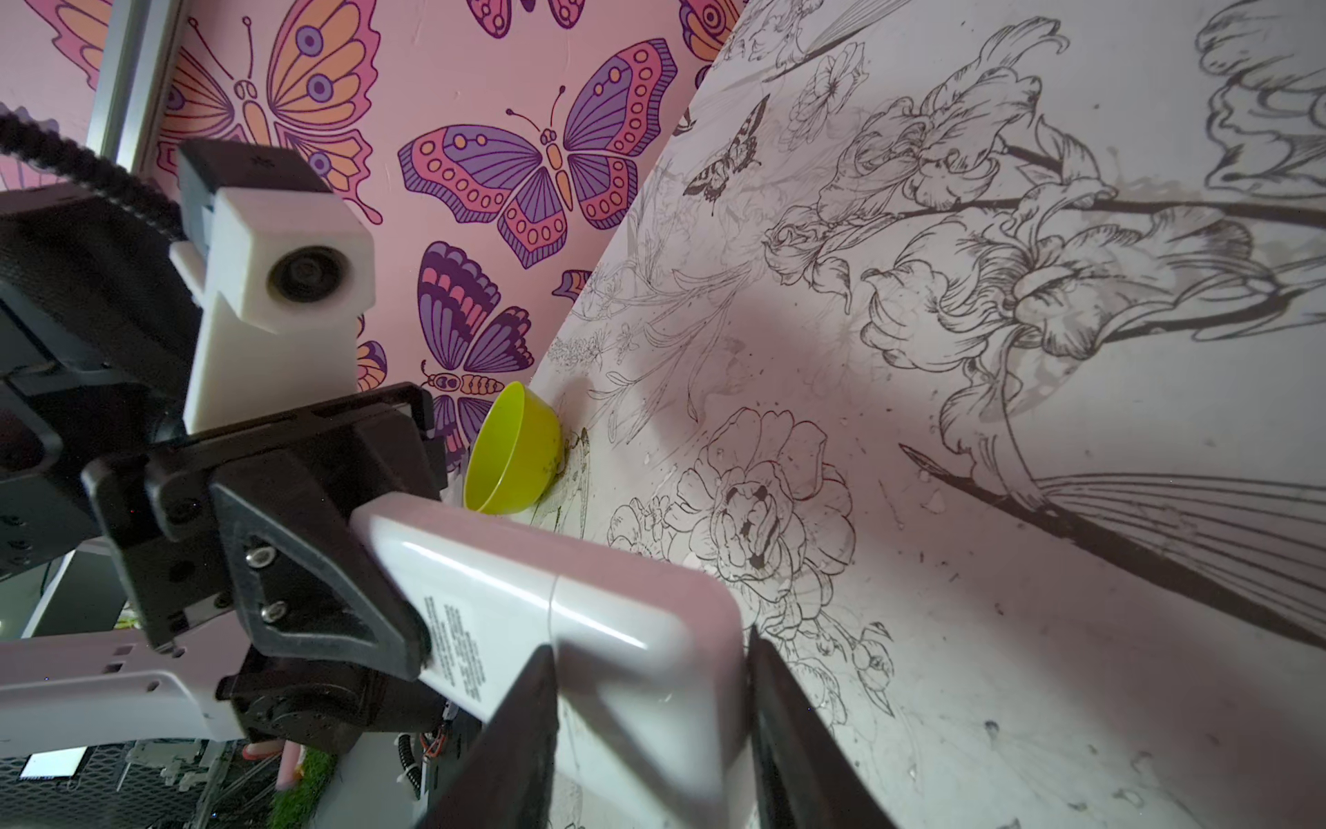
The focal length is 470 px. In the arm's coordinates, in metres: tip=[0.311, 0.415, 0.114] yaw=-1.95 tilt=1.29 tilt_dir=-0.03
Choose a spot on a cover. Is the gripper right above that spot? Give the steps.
Cover: at (646, 596)
Where the gripper would land: (646, 670)
Offset right in the picture ≈ 0.014 m
Offset up in the picture ≈ 0.009 m
Picture right, in the arm's axes = (cos(yaw), sin(yaw)) = (cos(-1.95), sin(-1.95)) = (-0.370, -0.929)
Picture up, in the arm's axes = (-sin(yaw), cos(yaw)) = (0.929, -0.370)
Move = offset right * picture right + offset up * picture up = 0.014 * (-0.370, -0.929) + 0.009 * (0.929, -0.370) = (0.003, -0.016) m
New position = tip + move = (0.311, 0.415) + (0.003, -0.016) = (0.314, 0.399) m
Distance to move = sqrt(0.003^2 + (-0.016)^2) = 0.016 m
Lined up (within 0.02 m)? 0.016 < 0.02, so yes
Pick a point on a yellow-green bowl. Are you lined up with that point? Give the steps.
Yellow-green bowl: at (513, 460)
Where the gripper would land: (646, 670)
Offset right in the picture ≈ -0.222 m
Offset up in the picture ≈ 0.171 m
Picture right, in the arm's axes = (cos(yaw), sin(yaw)) = (cos(-1.95), sin(-1.95)) = (-0.370, -0.929)
Picture up, in the arm's axes = (-sin(yaw), cos(yaw)) = (0.929, -0.370)
Move = offset right * picture right + offset up * picture up = -0.222 * (-0.370, -0.929) + 0.171 * (0.929, -0.370) = (0.241, 0.143) m
New position = tip + move = (0.311, 0.415) + (0.241, 0.143) = (0.552, 0.558) m
Distance to move = sqrt(0.241^2 + 0.143^2) = 0.280 m
Lined up (within 0.02 m)? 0.280 >= 0.02, so no
